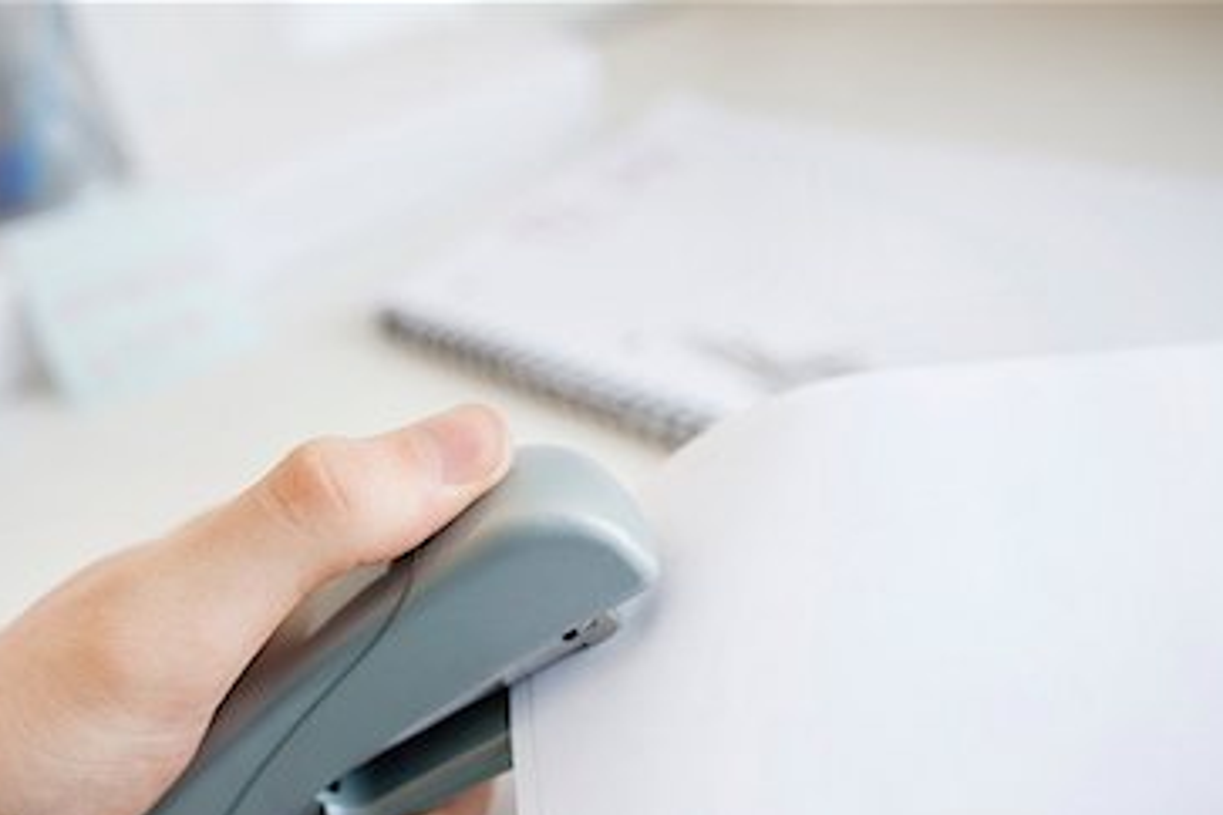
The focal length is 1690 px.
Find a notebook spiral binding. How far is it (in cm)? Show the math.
Pixel: (554, 378)
Edge pixels: (382, 314), (702, 429)
Apparent size = sqrt((702 - 382)^2 + (429 - 314)^2) = 340 px
Physical size ≈ 9.3 cm
Distance from the camera = focal length * physical size / apparent size = 1690 * 9.3 / 340 = 46.2 cm
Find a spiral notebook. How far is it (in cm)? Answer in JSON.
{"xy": [820, 267], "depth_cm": 50.2}
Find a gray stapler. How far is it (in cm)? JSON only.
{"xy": [382, 698], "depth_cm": 32.2}
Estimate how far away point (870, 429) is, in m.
0.33
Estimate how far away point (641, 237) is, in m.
0.54
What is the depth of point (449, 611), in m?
0.31
